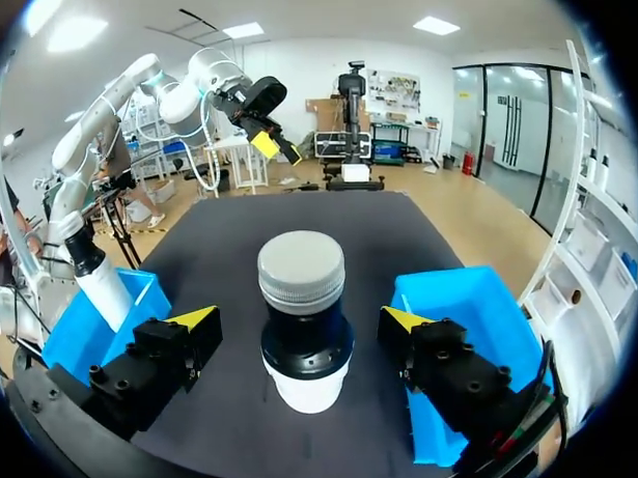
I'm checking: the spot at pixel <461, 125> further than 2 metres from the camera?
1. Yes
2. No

1

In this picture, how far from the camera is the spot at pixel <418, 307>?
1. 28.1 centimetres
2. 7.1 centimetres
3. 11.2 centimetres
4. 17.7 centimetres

1

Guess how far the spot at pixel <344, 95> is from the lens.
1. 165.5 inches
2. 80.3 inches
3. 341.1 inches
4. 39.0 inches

2

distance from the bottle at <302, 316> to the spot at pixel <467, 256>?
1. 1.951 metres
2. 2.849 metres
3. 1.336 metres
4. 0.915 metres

1

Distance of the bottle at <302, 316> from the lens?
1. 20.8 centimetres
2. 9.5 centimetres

2

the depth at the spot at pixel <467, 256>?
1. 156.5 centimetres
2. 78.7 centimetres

1

